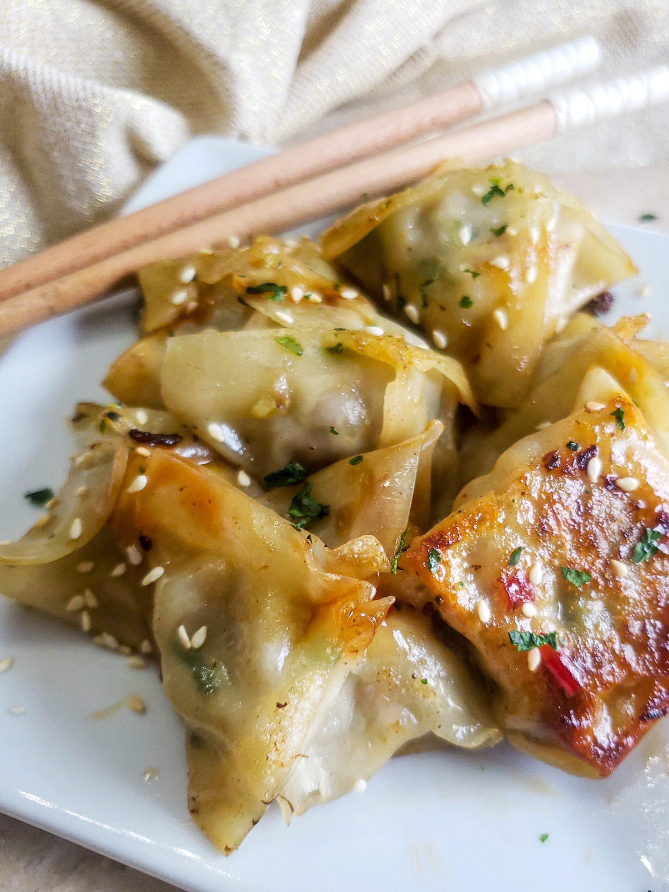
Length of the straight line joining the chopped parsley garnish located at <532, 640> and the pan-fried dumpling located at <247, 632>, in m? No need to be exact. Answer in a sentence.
The distance from the chopped parsley garnish located at <532, 640> to the pan-fried dumpling located at <247, 632> is 0.04 m.
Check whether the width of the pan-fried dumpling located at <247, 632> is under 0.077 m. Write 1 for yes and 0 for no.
1
